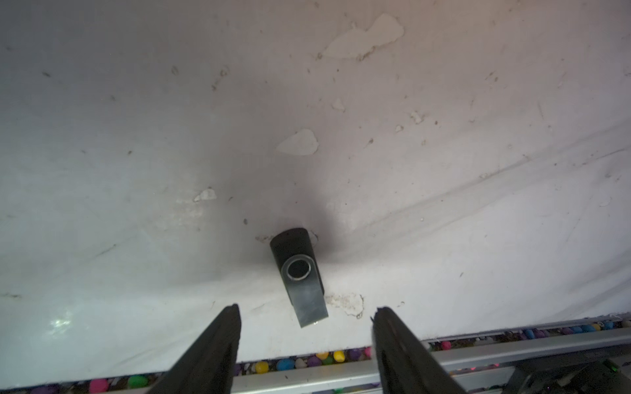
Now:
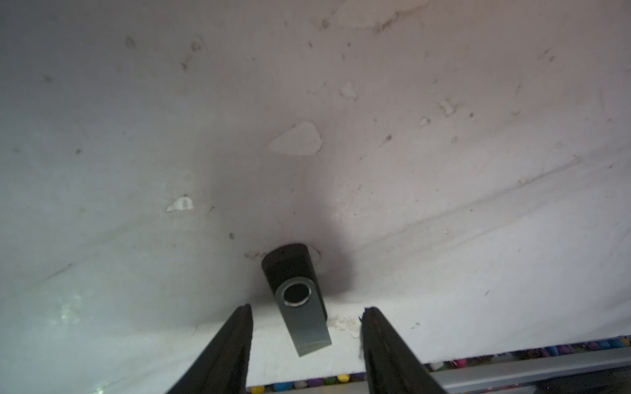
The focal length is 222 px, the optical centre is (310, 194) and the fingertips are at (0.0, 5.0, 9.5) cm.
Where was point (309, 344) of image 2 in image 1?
[310, 316]
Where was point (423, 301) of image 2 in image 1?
[406, 281]
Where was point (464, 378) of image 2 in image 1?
[449, 358]
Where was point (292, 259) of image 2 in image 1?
[294, 240]
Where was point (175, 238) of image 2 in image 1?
[199, 223]
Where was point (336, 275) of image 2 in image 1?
[332, 256]
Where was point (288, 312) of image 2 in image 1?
[291, 286]
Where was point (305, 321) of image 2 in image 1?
[306, 294]
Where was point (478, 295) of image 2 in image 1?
[454, 276]
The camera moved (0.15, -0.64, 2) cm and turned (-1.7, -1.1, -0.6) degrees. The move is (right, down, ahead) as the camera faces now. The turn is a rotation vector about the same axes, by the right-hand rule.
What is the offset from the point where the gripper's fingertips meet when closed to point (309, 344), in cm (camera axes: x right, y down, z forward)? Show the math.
In image 1: (310, 316)
Lens distortion: small
With the camera's turn undone = (310, 316) rotated by (1.7, 1.1, 0.6) degrees = (313, 308)
Parallax in y = 308 − 344 = -36 px
Pixels from centre = 308 − 194 = 114 px
Depth = (focal length × move down − pixels from centre × move ahead) / parallax = (222 × (-0.64) − 114 × 2) / (-36) = (-142.08 − 228) / (-36) = -370.08 / (-36) = 10.3 cm
Right of the camera ≈ 0.0 cm
Down from the camera ≈ 6.5 cm
From the fingertips = (right, down, depth) − fingertips = (0.0, 6.5, 10.3) − (0.0, 5.0, 9.5) = (0.0, 1.5, 0.8) cm
Would closing now pinch that exact spot? maybe
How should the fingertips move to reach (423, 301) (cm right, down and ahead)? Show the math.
In image 1: (406, 281)
Lens distortion: small
With the camera's turn undone = (406, 281) rotated by (1.7, 1.1, 0.6) degrees = (409, 275)
Parallax in y = 275 − 301 = -26 px
Pixels from centre = 275 − 194 = 81 px
Depth = (focal length × move down − pixels from centre × move ahead) / parallax = (222 × (-0.64) − 81 × 2) / (-26) = (-142.08 − 162) / (-26) = -304.08 / (-26) = 11.7 cm
Right of the camera ≈ 6.0 cm
Down from the camera ≈ 5.3 cm
From the fingertips = (right, down, depth) − fingertips = (6.0, 5.3, 11.7) − (0.0, 5.0, 9.5) = (6.0, 0.3, 2.2) cm
Would closing now pinch that exact spot? no
